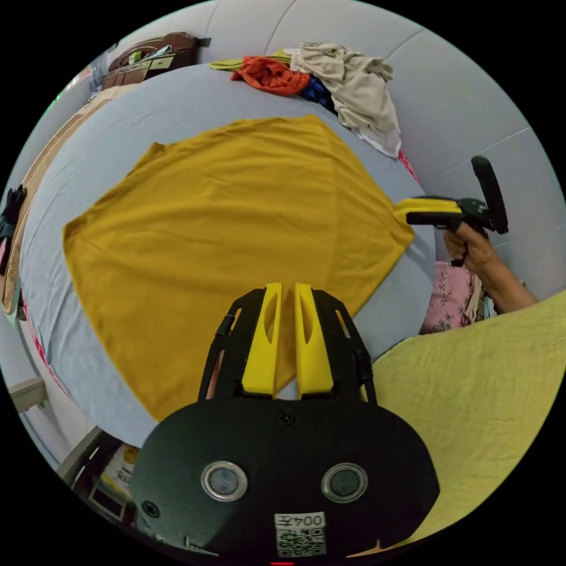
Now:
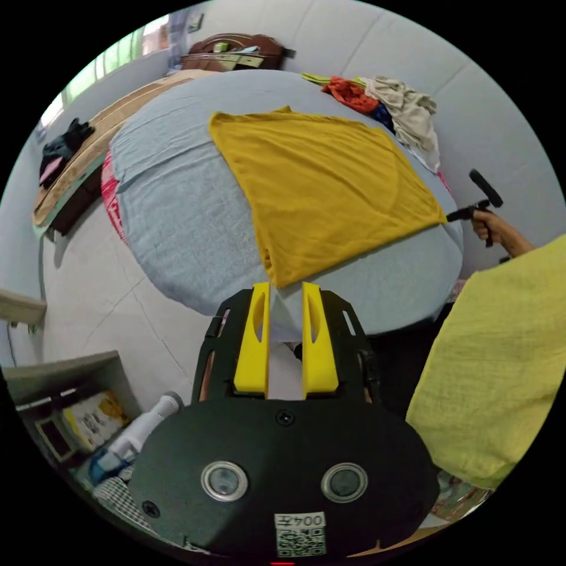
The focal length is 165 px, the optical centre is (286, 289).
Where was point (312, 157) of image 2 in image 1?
[181, 260]
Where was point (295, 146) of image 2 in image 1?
[155, 246]
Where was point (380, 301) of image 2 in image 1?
hidden
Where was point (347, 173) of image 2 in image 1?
[241, 263]
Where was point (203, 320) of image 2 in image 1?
hidden
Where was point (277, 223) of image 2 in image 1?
[170, 402]
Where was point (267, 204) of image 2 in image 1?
[151, 382]
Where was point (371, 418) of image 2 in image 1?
on the gripper
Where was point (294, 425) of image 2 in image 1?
on the gripper
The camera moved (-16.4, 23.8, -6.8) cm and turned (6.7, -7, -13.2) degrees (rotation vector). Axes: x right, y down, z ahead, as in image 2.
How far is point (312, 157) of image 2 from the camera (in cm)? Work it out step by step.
Same point in image 1: (181, 260)
Lens distortion: too large to triangulate
Depth by eye: about 28.6 cm
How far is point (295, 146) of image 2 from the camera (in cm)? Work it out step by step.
Same point in image 1: (155, 246)
Lens distortion: too large to triangulate
Depth by eye: about 28.3 cm
